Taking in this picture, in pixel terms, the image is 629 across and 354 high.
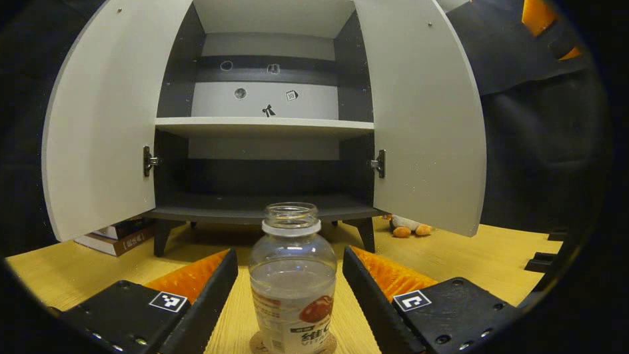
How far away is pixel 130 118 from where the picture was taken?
0.722 feet

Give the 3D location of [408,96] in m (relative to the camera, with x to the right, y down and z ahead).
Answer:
(0.162, -0.148, 0.311)

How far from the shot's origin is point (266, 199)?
0.534 metres

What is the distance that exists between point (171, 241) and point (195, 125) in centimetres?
35.4

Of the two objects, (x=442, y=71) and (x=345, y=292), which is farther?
(x=345, y=292)

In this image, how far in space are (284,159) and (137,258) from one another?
0.496 metres

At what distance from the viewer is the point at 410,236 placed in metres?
0.548

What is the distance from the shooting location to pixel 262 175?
1.992ft

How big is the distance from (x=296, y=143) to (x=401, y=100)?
1.175ft

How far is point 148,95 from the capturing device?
0.260 metres

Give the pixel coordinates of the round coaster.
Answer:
(325, 353)

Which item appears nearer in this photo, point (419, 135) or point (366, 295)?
point (366, 295)

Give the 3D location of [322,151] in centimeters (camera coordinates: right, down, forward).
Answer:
(2.4, -8.7, 64.4)

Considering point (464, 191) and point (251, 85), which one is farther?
point (251, 85)

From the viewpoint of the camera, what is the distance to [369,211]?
426 mm

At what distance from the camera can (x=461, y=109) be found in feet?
0.696

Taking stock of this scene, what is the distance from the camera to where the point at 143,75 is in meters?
0.225

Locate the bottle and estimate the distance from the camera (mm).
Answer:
[292,287], 120 mm

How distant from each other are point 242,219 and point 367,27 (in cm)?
55.5
